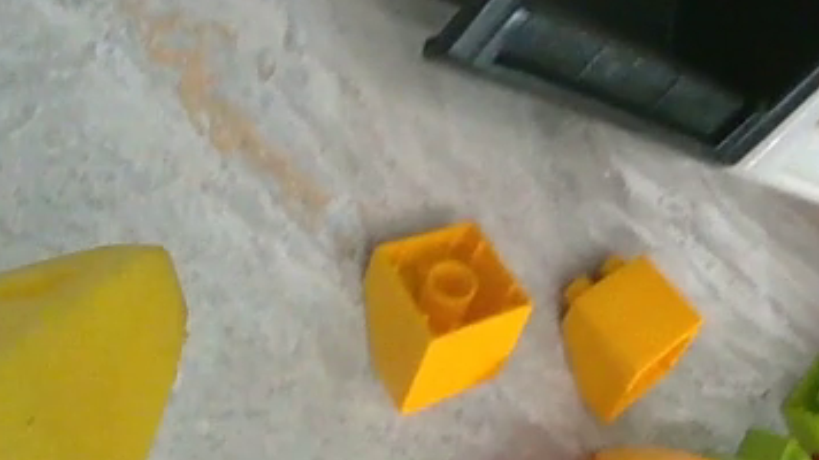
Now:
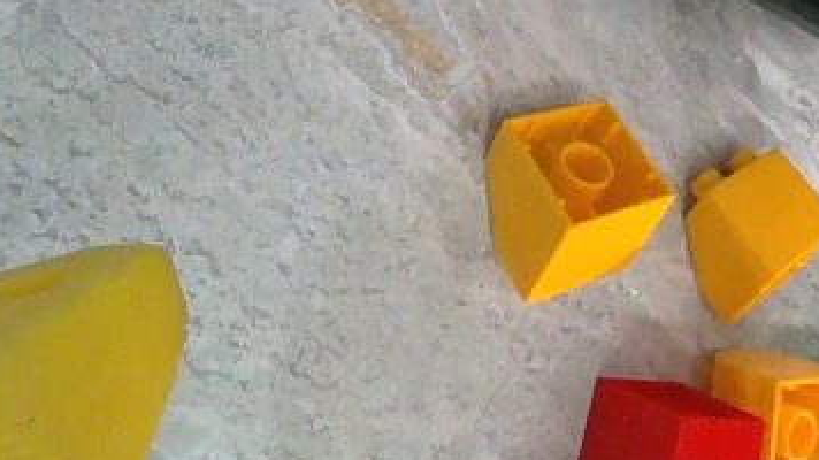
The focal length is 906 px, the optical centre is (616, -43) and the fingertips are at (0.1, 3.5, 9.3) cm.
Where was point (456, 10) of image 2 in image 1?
[330, 150]
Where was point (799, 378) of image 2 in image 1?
out of view
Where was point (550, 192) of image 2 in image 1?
[416, 309]
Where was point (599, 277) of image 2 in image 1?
[472, 385]
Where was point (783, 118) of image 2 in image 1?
[654, 225]
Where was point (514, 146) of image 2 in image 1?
[384, 269]
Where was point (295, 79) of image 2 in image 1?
[180, 223]
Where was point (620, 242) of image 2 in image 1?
[486, 351]
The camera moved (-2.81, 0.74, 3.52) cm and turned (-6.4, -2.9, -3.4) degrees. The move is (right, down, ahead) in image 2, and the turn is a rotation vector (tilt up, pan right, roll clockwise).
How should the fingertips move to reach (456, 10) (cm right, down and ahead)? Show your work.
Same point in image 1: (330, 150)
Lens distortion: small
Corrected for the turn = (330, 150) rotated by (6.4, 2.9, 3.4) degrees = (376, 29)
Parallax in x = 376 - 456 = -80 px
Pixels from centre = 376 - 616 = -240 px
Depth = (focal length * move right - pixels from centre * move ahead) / parallax = (906 * (-2.81) - (-240) * 3.52) / (-80) = (-2545.86 - (-844.8)) / (-80) = -1701.06 / (-80) = 21.3 cm
Right of the camera = (x - centre x) * depth / focal length = (456 - 616) * 21.3 / 906 = -3.8 cm
Down from the camera = (y - centre y) * depth / focal length = (10 - (-43)) * 21.3 / 906 = 1.2 cm
From the fingertips = (right, down, depth) - fingertips = (-3.8, 1.2, 21.3) - (0.1, 3.5, 9.3) = (-3.9, -2.3, 12.0) cm
Between the fingers? no
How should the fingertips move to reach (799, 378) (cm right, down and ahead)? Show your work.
Same point in image 1: out of view, so can't triangulate
Depth by eye: about 23.8 cm
Right of the camera: about 4.9 cm
Down from the camera: about 11.2 cm
From the fingertips = (right, down, depth) - fingertips = (4.9, 11.2, 23.8) - (0.1, 3.5, 9.3) = (4.8, 7.7, 14.5) cm
Between the fingers? no
